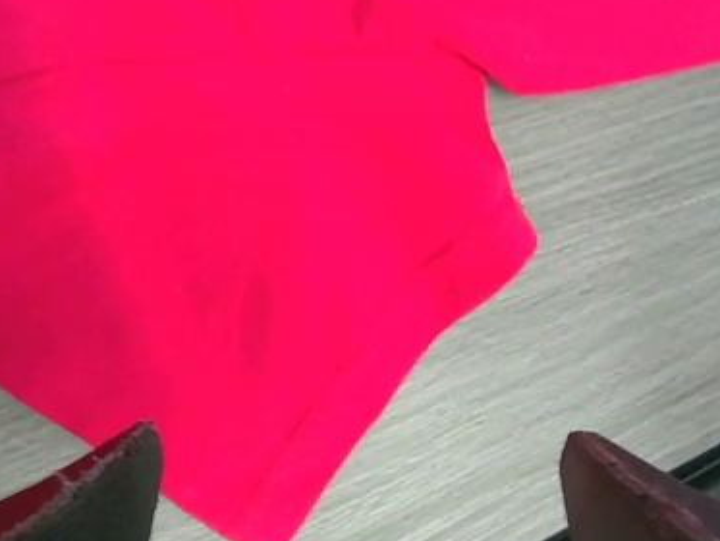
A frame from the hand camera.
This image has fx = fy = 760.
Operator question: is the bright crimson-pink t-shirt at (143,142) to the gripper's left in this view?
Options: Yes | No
Yes
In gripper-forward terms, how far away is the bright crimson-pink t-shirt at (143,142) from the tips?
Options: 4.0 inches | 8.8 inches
4.0 inches
